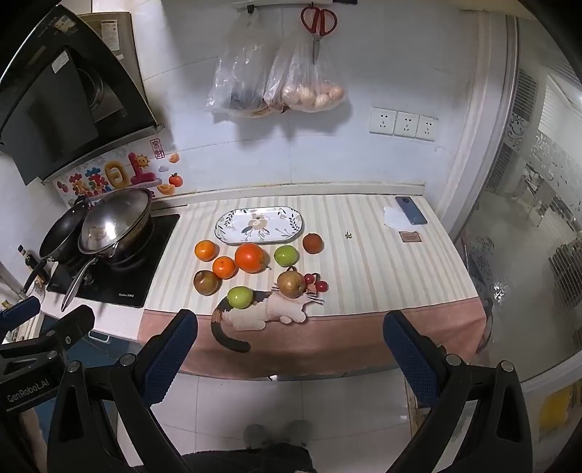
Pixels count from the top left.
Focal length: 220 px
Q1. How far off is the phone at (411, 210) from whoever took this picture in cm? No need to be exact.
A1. 74

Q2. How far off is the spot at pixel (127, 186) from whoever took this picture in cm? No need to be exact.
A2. 75

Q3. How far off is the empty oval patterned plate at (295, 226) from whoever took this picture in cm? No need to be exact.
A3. 70

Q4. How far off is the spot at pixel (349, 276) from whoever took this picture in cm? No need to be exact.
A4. 58

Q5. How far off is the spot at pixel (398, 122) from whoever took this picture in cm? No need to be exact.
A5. 60

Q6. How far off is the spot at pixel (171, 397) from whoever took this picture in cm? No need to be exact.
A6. 97

